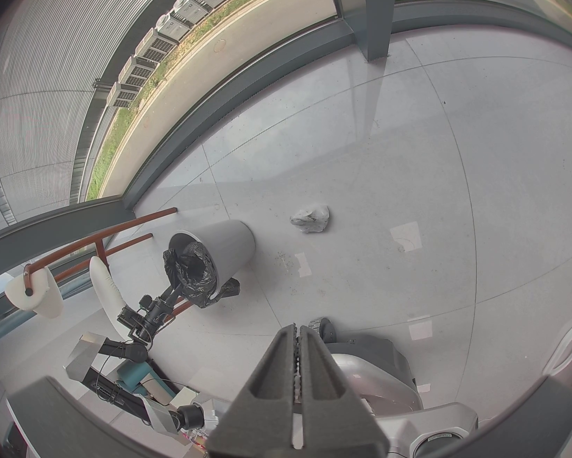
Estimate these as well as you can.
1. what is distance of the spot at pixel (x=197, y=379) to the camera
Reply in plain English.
The picture puts the spot at pixel (x=197, y=379) at a depth of 1.471m.
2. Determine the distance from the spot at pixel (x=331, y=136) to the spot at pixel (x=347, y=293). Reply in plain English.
The distance of the spot at pixel (x=331, y=136) from the spot at pixel (x=347, y=293) is about 0.499m.
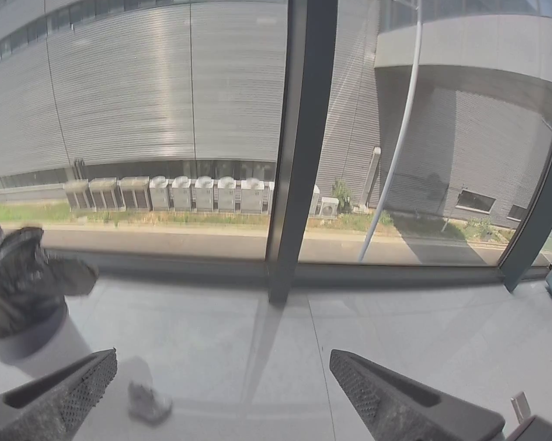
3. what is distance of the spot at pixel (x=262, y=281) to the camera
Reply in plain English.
The picture puts the spot at pixel (x=262, y=281) at a depth of 0.804m.
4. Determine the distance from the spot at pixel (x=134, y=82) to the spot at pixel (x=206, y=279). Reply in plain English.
The distance of the spot at pixel (x=134, y=82) from the spot at pixel (x=206, y=279) is about 0.683m.
